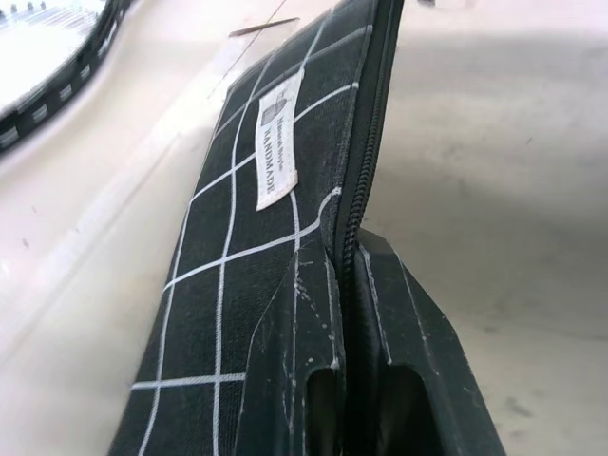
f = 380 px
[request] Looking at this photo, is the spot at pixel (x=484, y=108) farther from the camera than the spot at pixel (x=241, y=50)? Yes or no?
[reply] No
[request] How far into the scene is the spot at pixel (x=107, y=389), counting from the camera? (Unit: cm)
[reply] Roughly 15.5 cm.
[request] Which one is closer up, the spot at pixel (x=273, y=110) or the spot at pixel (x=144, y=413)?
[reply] The spot at pixel (x=144, y=413) sits closer.
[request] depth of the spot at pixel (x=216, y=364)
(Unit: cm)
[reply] Roughly 11.2 cm.
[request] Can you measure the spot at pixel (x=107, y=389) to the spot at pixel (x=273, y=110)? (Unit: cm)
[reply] My estimate is 13.6 cm.
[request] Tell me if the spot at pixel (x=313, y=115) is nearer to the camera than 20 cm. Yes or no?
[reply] Yes
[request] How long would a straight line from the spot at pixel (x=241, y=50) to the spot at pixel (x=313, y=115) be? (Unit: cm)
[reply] Roughly 23.3 cm in a straight line.
